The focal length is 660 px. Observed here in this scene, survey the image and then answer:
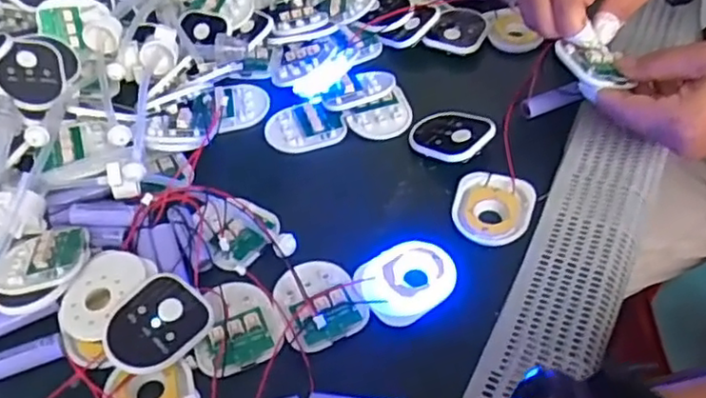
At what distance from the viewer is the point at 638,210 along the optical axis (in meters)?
0.417

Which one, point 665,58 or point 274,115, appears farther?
point 274,115

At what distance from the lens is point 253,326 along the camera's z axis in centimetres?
37.4

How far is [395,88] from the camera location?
498mm

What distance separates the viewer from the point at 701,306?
1.289m

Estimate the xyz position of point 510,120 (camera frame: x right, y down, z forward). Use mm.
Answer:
(115, -57, 481)

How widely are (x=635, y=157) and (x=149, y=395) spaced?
0.340m

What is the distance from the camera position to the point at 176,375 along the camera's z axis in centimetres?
36.2

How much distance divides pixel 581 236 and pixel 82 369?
0.304 m

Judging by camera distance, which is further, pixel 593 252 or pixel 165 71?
pixel 165 71

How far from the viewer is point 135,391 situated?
14.11 inches

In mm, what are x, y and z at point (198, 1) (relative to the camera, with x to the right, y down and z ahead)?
(-134, -170, 570)

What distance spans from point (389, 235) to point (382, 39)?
7.80 inches

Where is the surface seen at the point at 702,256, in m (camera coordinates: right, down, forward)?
(0.345, 0.057, 0.652)

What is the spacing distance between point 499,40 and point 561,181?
0.162 meters

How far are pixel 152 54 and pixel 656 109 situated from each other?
351mm

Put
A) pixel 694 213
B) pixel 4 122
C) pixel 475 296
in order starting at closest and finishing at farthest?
pixel 475 296 → pixel 4 122 → pixel 694 213

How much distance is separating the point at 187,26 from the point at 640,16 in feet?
1.225

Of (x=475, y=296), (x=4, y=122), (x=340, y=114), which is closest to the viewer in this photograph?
(x=475, y=296)

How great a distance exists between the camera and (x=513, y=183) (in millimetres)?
436

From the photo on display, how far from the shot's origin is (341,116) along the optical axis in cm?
49.2

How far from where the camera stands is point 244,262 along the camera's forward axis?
408 mm

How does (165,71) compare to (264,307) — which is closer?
(264,307)
